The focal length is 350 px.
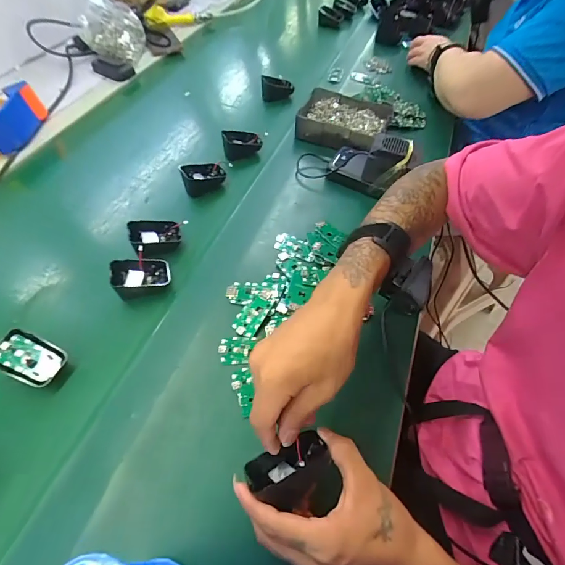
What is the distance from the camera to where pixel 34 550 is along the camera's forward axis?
1.024 feet

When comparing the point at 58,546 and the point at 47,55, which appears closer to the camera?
the point at 58,546

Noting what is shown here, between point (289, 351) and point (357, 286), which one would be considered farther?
point (357, 286)

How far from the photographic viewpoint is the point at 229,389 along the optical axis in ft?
1.240

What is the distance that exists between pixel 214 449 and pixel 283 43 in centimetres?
122.5

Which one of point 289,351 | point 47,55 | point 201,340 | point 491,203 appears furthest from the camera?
point 47,55

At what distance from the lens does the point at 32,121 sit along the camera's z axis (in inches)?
25.59

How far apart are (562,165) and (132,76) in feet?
2.767

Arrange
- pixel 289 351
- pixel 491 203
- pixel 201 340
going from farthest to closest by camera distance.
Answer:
pixel 201 340, pixel 491 203, pixel 289 351

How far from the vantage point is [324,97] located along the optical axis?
672 millimetres

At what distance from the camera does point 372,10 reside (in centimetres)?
105.5

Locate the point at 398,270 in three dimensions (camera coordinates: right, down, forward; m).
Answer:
(0.111, -0.012, 0.334)

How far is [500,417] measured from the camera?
0.404m

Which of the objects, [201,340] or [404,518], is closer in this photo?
[404,518]

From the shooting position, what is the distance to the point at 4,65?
3.009ft

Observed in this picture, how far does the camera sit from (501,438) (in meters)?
0.404

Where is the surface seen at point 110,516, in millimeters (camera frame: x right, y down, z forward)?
(-153, 208, 310)

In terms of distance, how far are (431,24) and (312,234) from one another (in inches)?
34.31

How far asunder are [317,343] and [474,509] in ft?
0.976

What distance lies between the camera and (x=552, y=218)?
279mm

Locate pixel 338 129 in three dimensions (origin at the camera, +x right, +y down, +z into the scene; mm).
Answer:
(100, -270, 615)

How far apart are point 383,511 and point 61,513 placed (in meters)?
0.299

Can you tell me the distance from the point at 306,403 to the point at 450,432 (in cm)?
27.2
